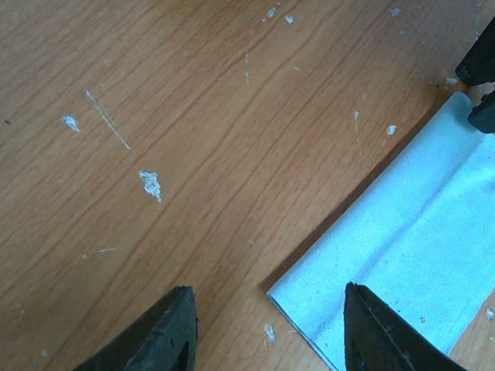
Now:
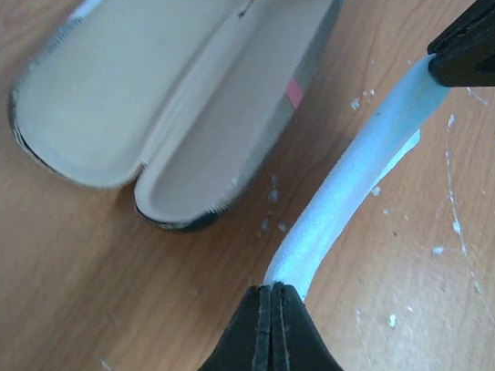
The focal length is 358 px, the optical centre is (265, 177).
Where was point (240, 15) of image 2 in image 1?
out of view
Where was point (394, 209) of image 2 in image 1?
[411, 32]
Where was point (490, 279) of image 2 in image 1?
out of view
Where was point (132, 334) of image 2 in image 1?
[120, 75]
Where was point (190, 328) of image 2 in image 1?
[179, 83]
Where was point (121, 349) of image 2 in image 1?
[107, 84]
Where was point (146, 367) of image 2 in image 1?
[129, 106]
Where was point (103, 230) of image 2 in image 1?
out of view
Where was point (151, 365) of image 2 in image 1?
[135, 105]
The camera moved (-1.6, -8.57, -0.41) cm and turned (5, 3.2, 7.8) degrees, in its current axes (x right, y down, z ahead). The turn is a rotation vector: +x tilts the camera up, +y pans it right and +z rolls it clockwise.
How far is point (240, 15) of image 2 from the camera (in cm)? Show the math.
Same point in image 1: out of view, so can't triangulate
Depth ≈ 21.1 cm
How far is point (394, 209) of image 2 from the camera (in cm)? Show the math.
Same point in image 1: (411, 32)
Lens distortion: small
With the camera's turn undone = (411, 32) rotated by (-5, -3.2, -7.8) degrees = (366, 54)
Disparity in y = 54 - 209 = -155 px
Pixels from centre = 54 - 177 = -123 px
Depth = (focal length * move down - pixels from centre * move ahead) / disparity = (358 * (-8.57) - (-123) * (-0.41)) / (-155) = (-3068.06 - 50.43) / (-155) = -3118.49 / (-155) = 20.1 cm
